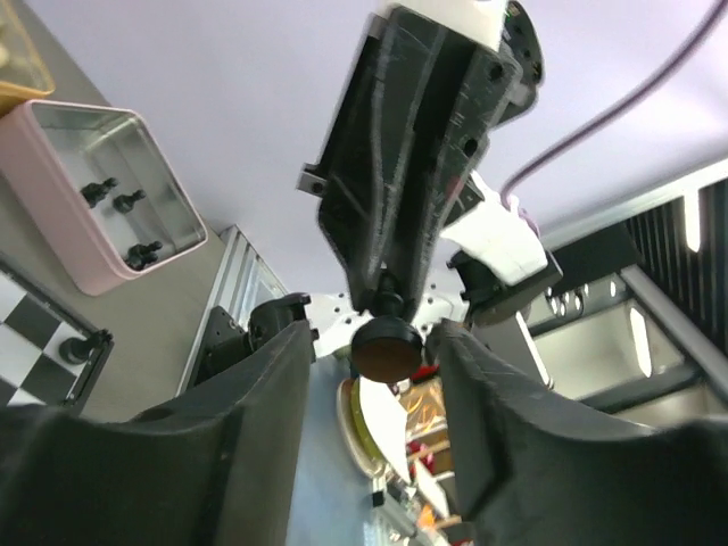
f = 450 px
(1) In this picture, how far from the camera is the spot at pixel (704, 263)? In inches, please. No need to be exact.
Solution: about 137 inches
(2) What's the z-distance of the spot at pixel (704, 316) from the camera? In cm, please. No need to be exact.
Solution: about 369 centimeters
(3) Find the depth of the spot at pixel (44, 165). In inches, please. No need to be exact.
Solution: about 16 inches
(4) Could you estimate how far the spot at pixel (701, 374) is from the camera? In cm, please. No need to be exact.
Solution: about 380 centimeters
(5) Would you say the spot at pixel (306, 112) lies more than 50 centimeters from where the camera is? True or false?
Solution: true
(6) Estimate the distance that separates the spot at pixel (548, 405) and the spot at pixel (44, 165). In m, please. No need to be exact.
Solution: about 0.47 meters
